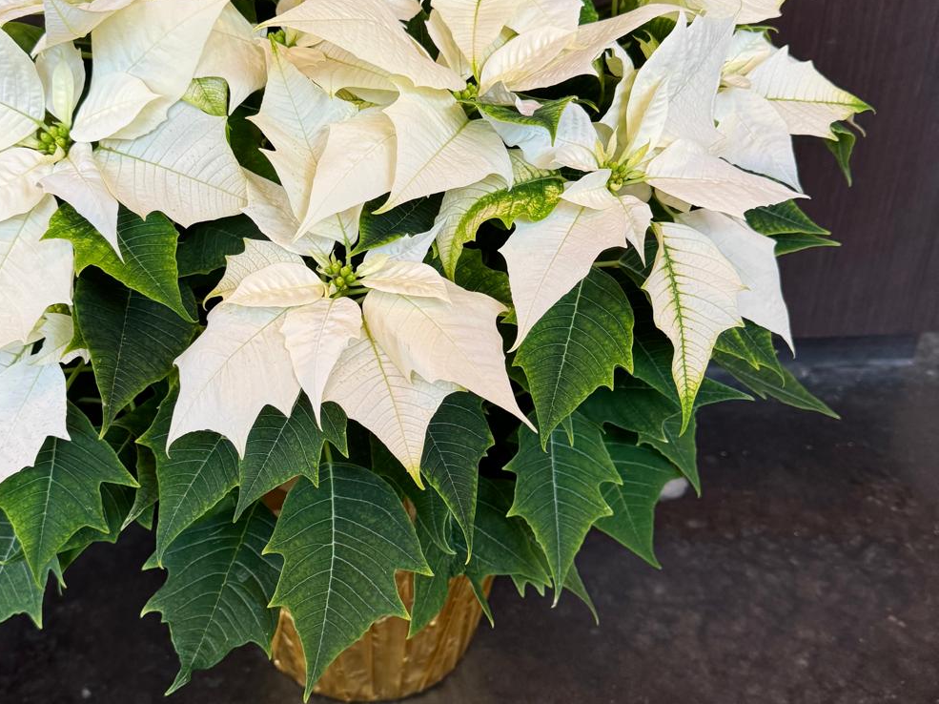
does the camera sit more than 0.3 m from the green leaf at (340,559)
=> yes
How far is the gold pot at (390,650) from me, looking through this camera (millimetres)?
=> 817
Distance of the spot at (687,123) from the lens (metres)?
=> 0.553
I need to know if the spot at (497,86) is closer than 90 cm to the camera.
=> yes
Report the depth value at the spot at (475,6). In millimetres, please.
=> 566
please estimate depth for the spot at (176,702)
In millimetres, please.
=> 875
